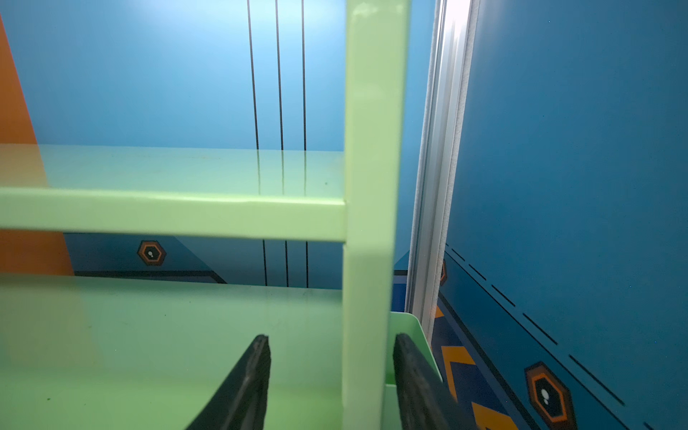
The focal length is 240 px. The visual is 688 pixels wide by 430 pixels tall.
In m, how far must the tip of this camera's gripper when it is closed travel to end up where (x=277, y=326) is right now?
0.157

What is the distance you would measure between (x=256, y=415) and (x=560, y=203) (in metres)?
0.241

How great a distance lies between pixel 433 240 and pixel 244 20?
40.2cm

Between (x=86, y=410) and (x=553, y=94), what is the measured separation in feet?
1.323

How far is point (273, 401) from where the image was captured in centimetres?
16.5

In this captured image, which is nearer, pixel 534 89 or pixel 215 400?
pixel 215 400

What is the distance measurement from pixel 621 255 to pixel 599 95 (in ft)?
0.328

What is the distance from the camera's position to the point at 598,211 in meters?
0.163

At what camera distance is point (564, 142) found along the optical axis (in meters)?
0.188

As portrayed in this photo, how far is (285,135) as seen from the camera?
1.211ft

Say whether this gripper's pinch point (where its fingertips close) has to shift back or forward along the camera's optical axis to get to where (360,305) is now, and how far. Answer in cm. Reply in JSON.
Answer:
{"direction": "back", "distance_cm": 3.1}

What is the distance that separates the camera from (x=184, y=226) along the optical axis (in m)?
0.063

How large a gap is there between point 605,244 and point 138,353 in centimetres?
35.4

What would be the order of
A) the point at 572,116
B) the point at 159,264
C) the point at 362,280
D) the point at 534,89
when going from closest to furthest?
1. the point at 362,280
2. the point at 572,116
3. the point at 534,89
4. the point at 159,264

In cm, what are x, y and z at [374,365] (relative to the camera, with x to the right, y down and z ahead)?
(1.1, 4.2, 6.8)

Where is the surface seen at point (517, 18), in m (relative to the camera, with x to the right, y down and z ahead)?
(0.178, -0.172, 0.234)

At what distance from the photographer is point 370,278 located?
61 millimetres

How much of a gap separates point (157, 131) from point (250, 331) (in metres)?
0.315

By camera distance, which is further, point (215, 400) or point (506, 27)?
point (506, 27)

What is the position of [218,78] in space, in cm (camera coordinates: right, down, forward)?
(-16.7, -17.3, 34.6)

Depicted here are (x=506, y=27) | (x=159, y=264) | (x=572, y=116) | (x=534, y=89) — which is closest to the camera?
(x=572, y=116)

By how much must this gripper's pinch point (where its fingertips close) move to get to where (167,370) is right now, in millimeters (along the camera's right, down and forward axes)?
(-128, 67, 91)

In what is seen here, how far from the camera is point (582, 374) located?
17.1 cm

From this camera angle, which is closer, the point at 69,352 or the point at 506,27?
the point at 69,352

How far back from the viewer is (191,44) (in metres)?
0.334

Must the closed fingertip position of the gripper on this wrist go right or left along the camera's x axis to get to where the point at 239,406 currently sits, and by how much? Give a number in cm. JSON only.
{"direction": "left", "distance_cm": 2.4}

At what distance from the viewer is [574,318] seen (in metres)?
0.177
